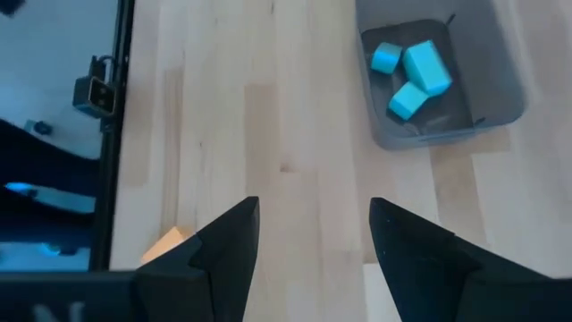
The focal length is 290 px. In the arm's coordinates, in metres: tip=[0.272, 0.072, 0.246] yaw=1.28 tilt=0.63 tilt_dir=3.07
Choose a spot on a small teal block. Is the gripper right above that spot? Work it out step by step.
Small teal block: pixel (409, 97)
Spot straight below the gripper: (327, 227)
Offset right in the image ~ 0.104 m
Offset up in the image ~ 0.150 m
Image right, in the arm's axes = (cos(yaw), sin(yaw)) = (cos(1.28), sin(1.28)) = (0.287, 0.958)
Image up, in the arm's axes = (-sin(yaw), cos(yaw)) = (-0.958, 0.287)
Move = offset right * image right + offset up * image up = 0.104 * (0.287, 0.958) + 0.150 * (-0.958, 0.287) = (-0.114, 0.143) m
Goal = tip + move = (0.272, 0.072) + (-0.114, 0.143) = (0.158, 0.215) m
Length of the move = sqrt((-0.114)**2 + 0.143**2) = 0.183 m
Lined up (within 0.02 m)? 0.183 >= 0.02, so no
